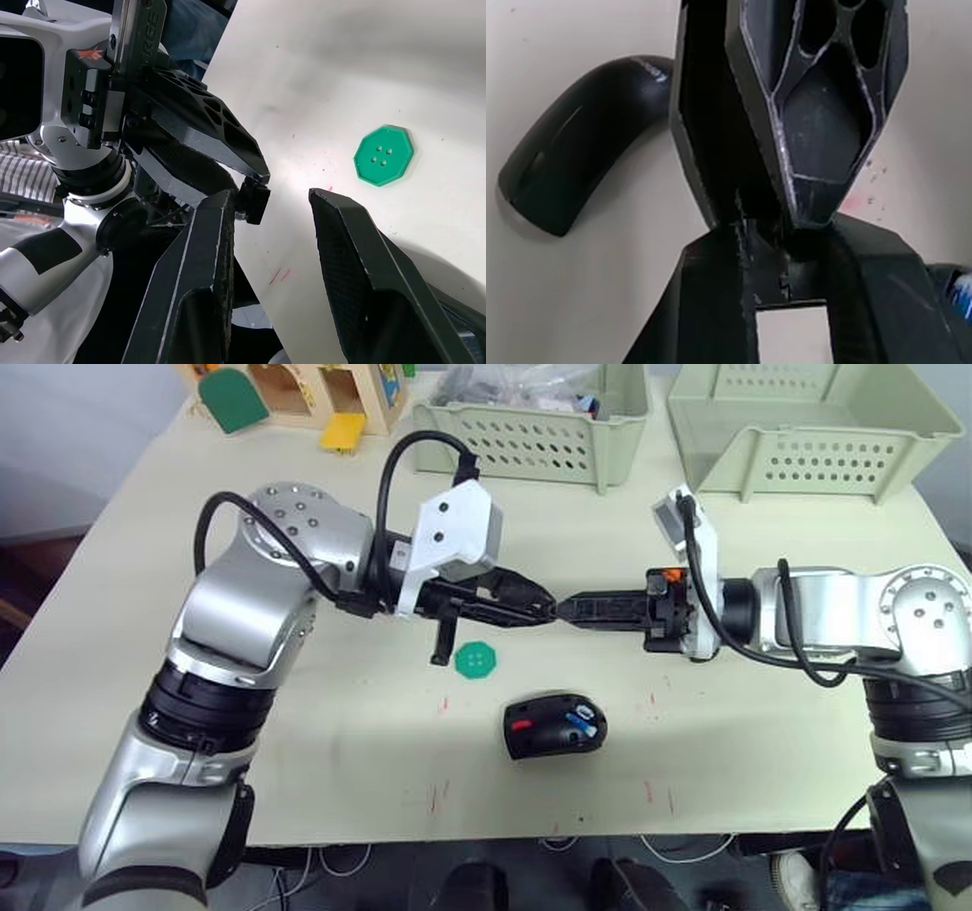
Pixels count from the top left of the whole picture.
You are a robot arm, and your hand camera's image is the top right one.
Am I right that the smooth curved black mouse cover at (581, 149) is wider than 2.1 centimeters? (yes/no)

yes

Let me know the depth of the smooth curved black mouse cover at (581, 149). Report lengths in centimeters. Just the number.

29.2

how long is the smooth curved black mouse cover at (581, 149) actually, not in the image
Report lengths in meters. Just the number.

0.096

